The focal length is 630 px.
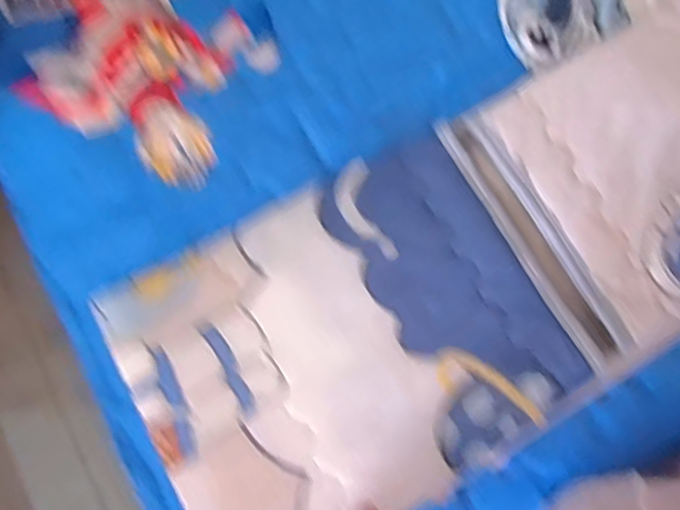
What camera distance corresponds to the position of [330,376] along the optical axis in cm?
72.0

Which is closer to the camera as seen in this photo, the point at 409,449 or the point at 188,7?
the point at 409,449

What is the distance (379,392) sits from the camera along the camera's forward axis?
2.329 feet

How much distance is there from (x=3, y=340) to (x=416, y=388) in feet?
2.672

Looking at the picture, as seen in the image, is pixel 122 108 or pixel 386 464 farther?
pixel 122 108

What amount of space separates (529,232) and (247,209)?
35.1cm

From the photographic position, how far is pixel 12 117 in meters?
0.808

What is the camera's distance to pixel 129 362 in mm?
743

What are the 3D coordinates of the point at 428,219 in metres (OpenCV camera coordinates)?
(0.109, -0.045, 0.754)

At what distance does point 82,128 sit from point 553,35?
629mm

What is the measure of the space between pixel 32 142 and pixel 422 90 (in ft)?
1.619

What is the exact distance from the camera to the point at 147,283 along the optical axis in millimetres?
772

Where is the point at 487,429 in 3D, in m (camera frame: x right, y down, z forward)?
(0.164, 0.189, 0.694)

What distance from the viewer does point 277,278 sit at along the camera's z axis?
0.748 meters

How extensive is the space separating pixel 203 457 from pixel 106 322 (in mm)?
192

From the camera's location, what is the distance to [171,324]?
743 mm

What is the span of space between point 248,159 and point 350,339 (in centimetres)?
27.2

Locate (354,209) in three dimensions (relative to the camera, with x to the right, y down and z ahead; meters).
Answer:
(0.020, -0.057, 0.759)

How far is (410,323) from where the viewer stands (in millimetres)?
729

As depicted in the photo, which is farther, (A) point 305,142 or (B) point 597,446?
(A) point 305,142

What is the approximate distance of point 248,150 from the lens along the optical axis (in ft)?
2.705
